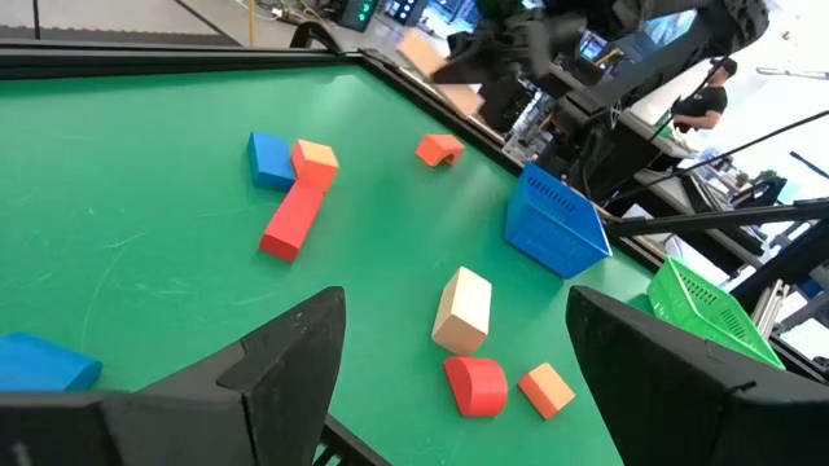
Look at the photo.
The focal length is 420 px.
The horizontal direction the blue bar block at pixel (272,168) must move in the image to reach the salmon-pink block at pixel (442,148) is right.
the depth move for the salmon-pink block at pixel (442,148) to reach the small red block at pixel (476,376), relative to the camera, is closer
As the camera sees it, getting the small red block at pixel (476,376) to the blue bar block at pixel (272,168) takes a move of 15 cm left, 14 cm up and 7 cm forward.
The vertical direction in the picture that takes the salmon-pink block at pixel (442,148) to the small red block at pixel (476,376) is down.
